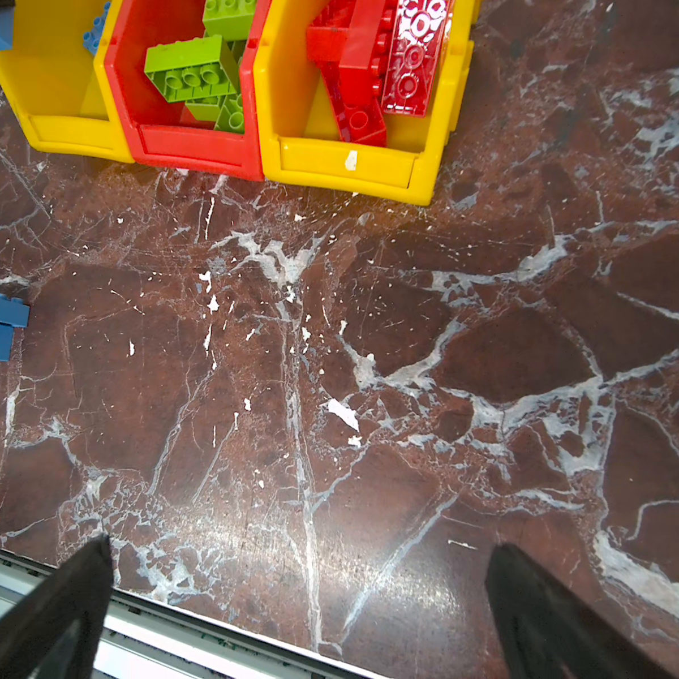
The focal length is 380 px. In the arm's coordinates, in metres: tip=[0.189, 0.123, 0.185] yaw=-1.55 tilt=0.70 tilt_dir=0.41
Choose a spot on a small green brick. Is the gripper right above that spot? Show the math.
Small green brick: at (189, 69)
Where the gripper would land: (369, 464)
Offset right in the picture ≈ -0.115 m
Offset up in the picture ≈ 0.271 m
Picture right, in the arm's axes = (cos(yaw), sin(yaw)) = (cos(-1.55), sin(-1.55)) = (0.021, -1.000)
Picture up, in the arm's axes = (-sin(yaw), cos(yaw)) = (1.000, 0.021)
Move = offset right * picture right + offset up * picture up = -0.115 * (0.021, -1.000) + 0.271 * (1.000, 0.021) = (0.269, 0.121) m
Goal = tip + move = (0.189, 0.123) + (0.269, 0.121) = (0.458, 0.244) m
Length of the move = sqrt(0.269^2 + 0.121^2) = 0.295 m
Lined up (within 0.02 m)? 0.295 >= 0.02, so no
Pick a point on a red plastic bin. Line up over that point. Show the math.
Red plastic bin: at (167, 142)
Where the gripper would land: (369, 464)
Offset right in the picture ≈ -0.141 m
Offset up in the picture ≈ 0.228 m
Picture right, in the arm's axes = (cos(yaw), sin(yaw)) = (cos(-1.55), sin(-1.55)) = (0.021, -1.000)
Picture up, in the arm's axes = (-sin(yaw), cos(yaw)) = (1.000, 0.021)
Move = offset right * picture right + offset up * picture up = -0.141 * (0.021, -1.000) + 0.228 * (1.000, 0.021) = (0.225, 0.146) m
Goal = tip + move = (0.189, 0.123) + (0.225, 0.146) = (0.414, 0.269) m
Length of the move = sqrt(0.225^2 + 0.146^2) = 0.268 m
Lined up already (within 0.02 m)? 0.268 >= 0.02, so no
